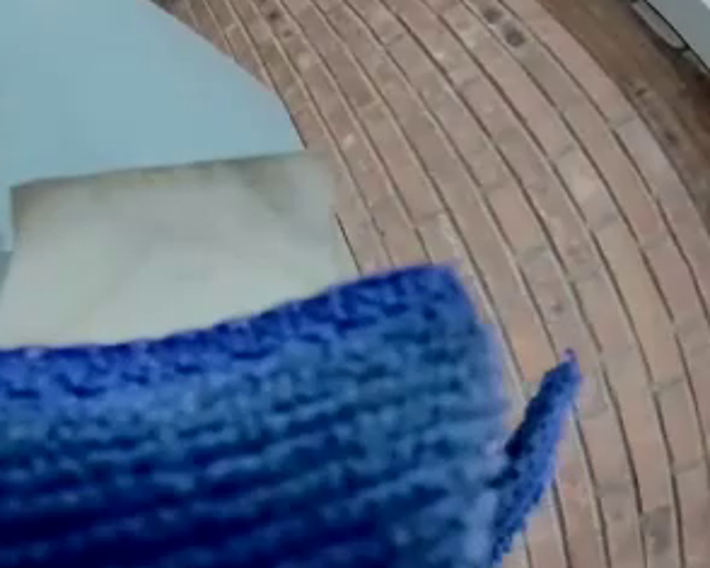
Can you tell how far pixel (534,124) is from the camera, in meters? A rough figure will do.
0.58
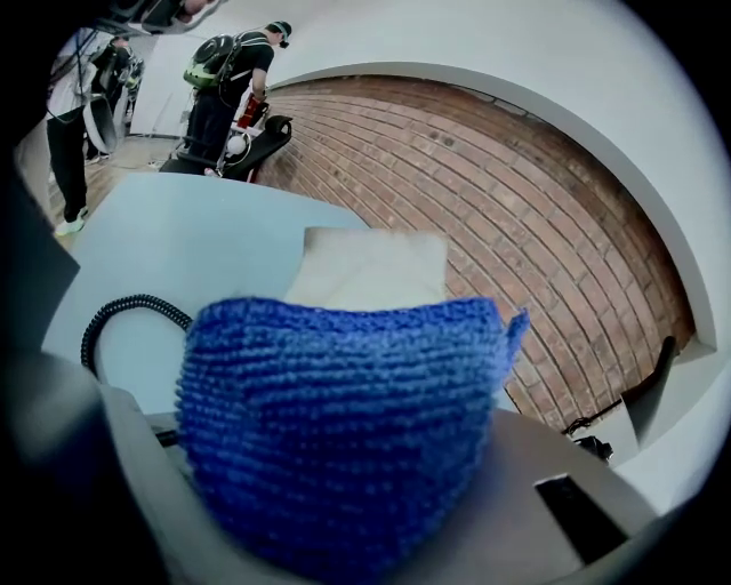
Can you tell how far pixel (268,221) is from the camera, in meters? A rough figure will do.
0.34
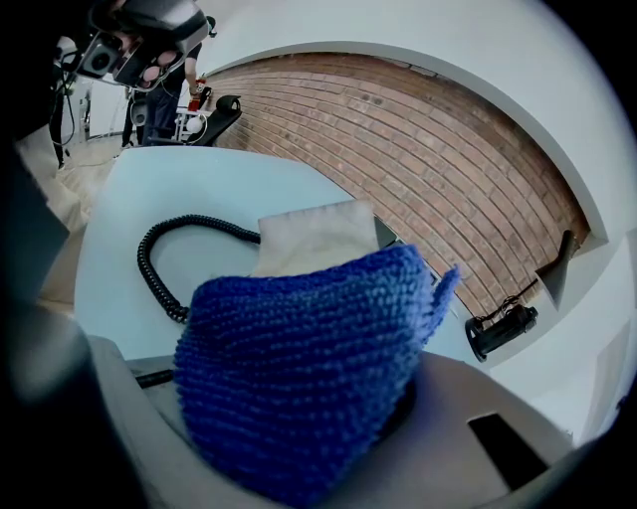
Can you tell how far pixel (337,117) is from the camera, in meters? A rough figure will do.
0.60
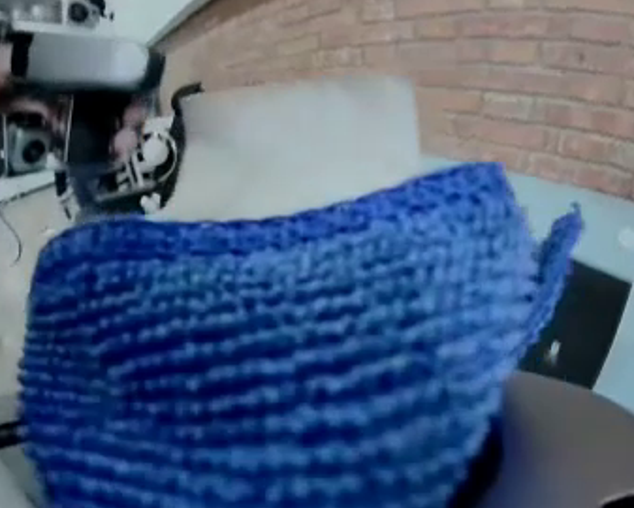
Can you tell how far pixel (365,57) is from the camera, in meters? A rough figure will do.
0.69
